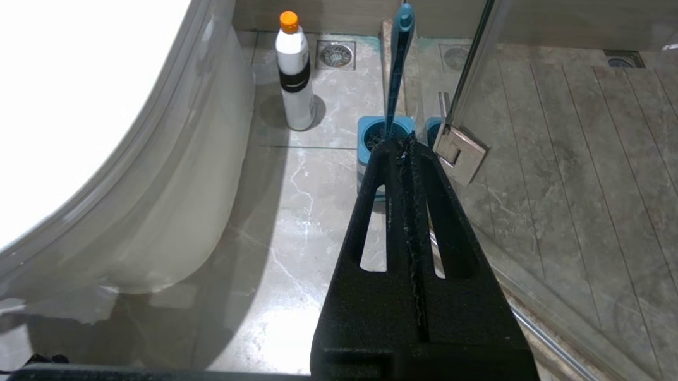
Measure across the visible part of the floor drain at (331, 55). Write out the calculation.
Actual size: about 7.6 cm
Opposite edges: (319, 55), (351, 55)
Apparent size = 351 - 319 = 32 px
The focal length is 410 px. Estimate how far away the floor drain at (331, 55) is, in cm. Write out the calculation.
Depth = focal length * actual size / apparent size = 410 * 7.6 / 32 = 97.4 cm
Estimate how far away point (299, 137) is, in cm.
84.0
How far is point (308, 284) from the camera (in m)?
0.701
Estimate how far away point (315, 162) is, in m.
0.815
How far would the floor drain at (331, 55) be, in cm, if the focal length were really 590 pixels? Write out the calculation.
Depth = focal length * actual size / apparent size = 590 * 7.6 / 32 = 140.1 cm
